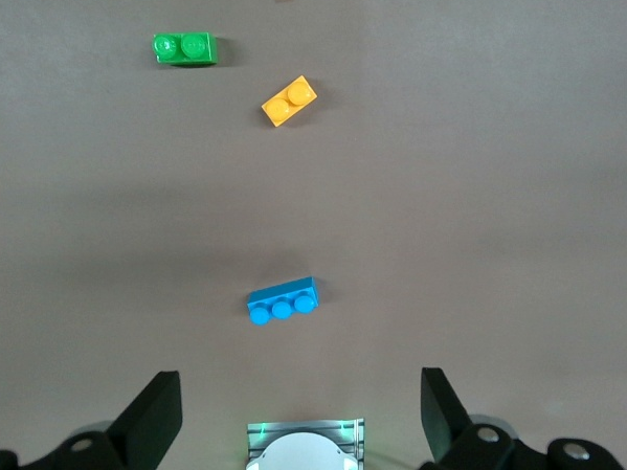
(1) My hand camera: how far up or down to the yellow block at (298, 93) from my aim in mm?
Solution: 186 mm up
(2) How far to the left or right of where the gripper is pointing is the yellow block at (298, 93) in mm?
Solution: 25 mm to the left
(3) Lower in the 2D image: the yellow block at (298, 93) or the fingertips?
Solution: The fingertips
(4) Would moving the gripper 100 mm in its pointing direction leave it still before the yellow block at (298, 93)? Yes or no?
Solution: Yes
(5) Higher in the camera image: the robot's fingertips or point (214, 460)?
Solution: The robot's fingertips
